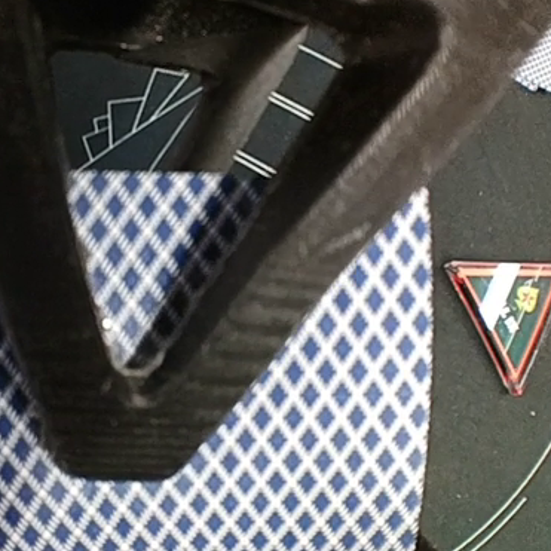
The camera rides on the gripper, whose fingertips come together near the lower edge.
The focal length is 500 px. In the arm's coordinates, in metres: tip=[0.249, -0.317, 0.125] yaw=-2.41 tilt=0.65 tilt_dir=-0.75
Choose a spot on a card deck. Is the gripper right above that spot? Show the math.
Card deck: pixel (309, 459)
Spot straight below the gripper: (208, 524)
Gap right in the image ~ 0.016 m
Gap up in the image ~ 0.021 m
Image right, in the arm's axes = (cos(yaw), sin(yaw)) = (cos(-2.41), sin(-2.41)) = (-0.744, -0.668)
Image up, in the arm's axes = (-sin(yaw), cos(yaw)) = (0.668, -0.744)
Move = gap right * image right + gap up * image up = 0.016 * (-0.744, -0.668) + 0.021 * (0.668, -0.744) = (0.002, -0.026) m
Goal = tip + move = (0.249, -0.317) + (0.002, -0.026) = (0.251, -0.343) m
Length of the move = sqrt(0.002**2 + (-0.026)**2) = 0.026 m
Lined up (within 0.02 m)? 0.026 >= 0.02, so no
